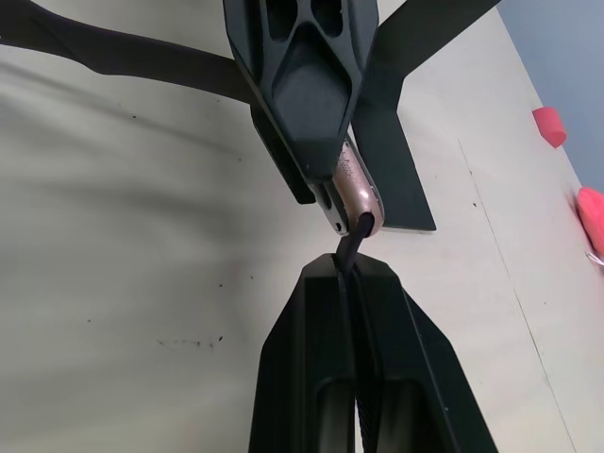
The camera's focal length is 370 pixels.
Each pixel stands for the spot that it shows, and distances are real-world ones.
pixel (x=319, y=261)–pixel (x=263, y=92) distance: 4.0 cm.
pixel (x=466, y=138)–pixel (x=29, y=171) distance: 34.1 cm.
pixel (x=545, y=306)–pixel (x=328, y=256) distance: 30.5 cm.
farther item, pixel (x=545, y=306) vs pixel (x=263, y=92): Pixel (x=545, y=306).
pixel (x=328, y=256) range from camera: 9.1 cm.
